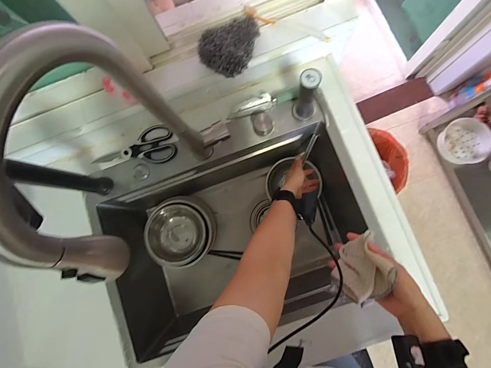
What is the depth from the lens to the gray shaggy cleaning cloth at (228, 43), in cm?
50.5
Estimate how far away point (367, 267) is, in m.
0.40
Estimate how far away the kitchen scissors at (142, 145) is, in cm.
59.0
